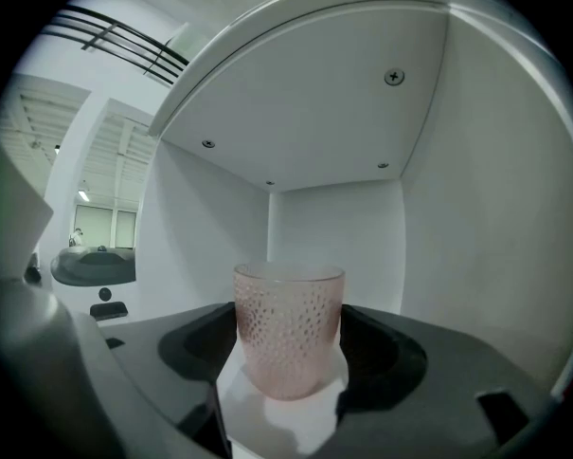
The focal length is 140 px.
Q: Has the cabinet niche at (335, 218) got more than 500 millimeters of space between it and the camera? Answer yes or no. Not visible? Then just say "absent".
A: No
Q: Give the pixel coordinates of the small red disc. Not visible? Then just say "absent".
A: absent
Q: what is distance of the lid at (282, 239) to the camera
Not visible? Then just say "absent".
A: absent
